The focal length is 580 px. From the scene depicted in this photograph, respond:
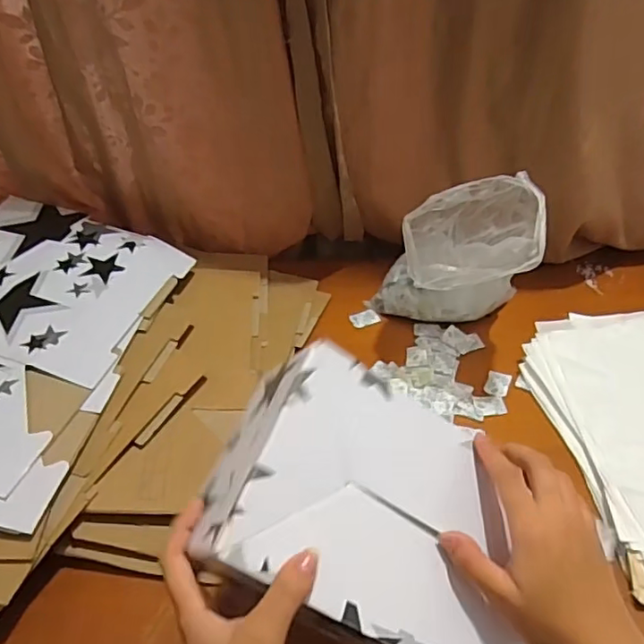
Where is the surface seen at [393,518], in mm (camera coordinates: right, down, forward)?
(46, 126, 369)

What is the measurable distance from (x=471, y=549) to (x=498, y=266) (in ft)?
1.20

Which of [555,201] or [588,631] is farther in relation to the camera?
[555,201]

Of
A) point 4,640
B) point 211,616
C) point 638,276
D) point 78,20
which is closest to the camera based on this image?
point 211,616

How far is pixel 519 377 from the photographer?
0.77 meters

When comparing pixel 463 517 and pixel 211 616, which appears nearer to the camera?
pixel 211 616

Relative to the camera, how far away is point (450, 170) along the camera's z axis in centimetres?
85.2

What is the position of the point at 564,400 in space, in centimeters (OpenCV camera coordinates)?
(30.5, 9.8, 72.3)

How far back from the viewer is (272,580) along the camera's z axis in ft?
1.03

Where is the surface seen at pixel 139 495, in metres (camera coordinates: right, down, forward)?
(-0.198, 0.189, 0.625)

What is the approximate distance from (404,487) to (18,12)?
760 millimetres

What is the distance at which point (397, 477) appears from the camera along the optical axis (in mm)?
381

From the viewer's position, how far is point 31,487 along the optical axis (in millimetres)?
582

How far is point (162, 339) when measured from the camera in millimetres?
751

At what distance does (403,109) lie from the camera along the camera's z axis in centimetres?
79.5

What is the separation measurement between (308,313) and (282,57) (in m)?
0.35

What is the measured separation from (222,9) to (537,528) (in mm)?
666

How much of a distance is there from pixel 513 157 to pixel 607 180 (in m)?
0.15

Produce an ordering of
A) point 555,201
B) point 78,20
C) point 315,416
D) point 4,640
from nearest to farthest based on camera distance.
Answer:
1. point 315,416
2. point 4,640
3. point 78,20
4. point 555,201

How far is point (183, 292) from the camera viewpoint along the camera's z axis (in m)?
0.84

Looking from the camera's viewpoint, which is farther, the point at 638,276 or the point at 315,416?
the point at 638,276

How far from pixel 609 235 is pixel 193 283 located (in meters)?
0.64

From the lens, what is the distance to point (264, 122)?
31.41 inches
